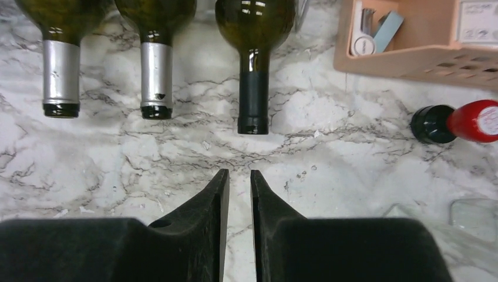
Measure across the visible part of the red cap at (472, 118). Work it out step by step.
True span ≈ 3.1 cm
Edge pixels: (472, 103), (472, 140)
Apparent span = 140 − 103 = 37 px
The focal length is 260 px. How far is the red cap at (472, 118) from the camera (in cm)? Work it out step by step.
Depth = focal length × true span ÷ apparent span = 260 × 3.1 ÷ 37 = 21.8 cm
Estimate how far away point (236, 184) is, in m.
0.282
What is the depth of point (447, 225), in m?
0.276
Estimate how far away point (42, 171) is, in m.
0.288
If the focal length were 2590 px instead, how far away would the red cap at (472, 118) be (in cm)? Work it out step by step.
Depth = focal length × true span ÷ apparent span = 2590 × 3.1 ÷ 37 = 217.0 cm
